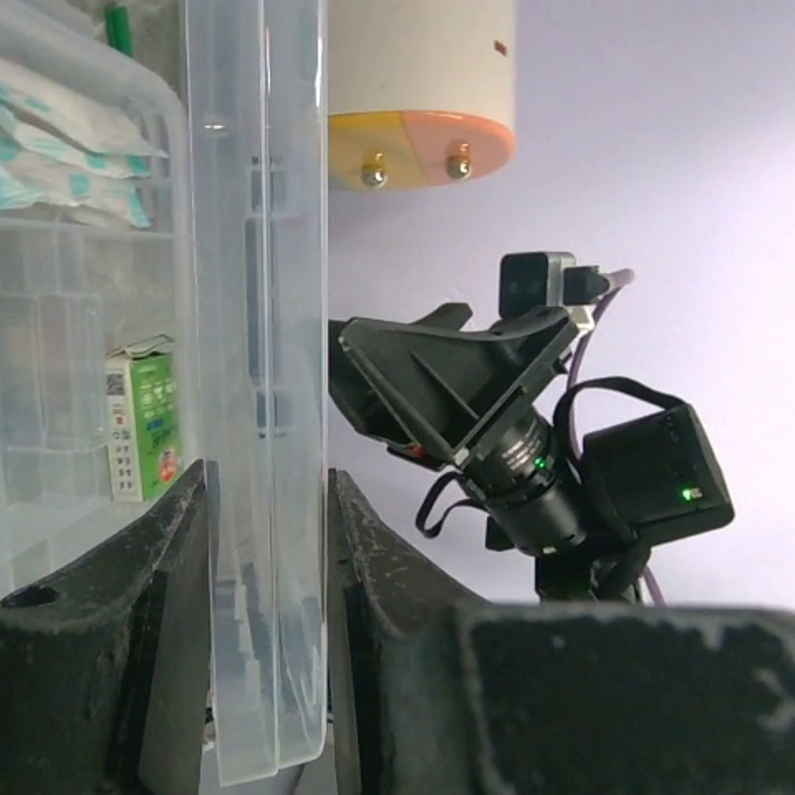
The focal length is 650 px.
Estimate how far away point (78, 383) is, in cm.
21.0
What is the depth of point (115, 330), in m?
0.231
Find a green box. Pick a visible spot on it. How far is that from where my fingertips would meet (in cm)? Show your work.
Where the fingertips would meet: at (308, 483), depth ≈ 14.9 cm
Green box: at (143, 414), depth ≈ 24.6 cm
Forward = object depth − fingertip depth = 24.6 − 14.9 = 9.7 cm
Right of the fingertips ≈ -6.2 cm
Down from the fingertips ≈ -1.4 cm
Distance = √(forward² + right² + down²) = √(9.7² + (-6.2)² + (-1.4)²) = 11.6 cm
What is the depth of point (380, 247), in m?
0.791
